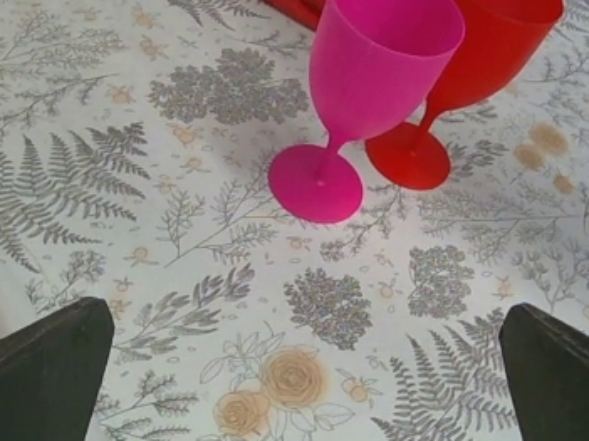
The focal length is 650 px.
- Work out which of the spot at (385, 166) and the spot at (299, 22) is closer to the camera.
- the spot at (385, 166)
- What is the depth value of the spot at (430, 191)?
- 53 centimeters
- Determine whether the spot at (358, 300) is located at a distance greater than 20 centimeters from the camera. (yes/no)
- yes
- distance from camera to the spot at (190, 384)?
- 39 centimeters
- what's the real distance the spot at (358, 300) to the spot at (299, 22)
- 29 centimeters
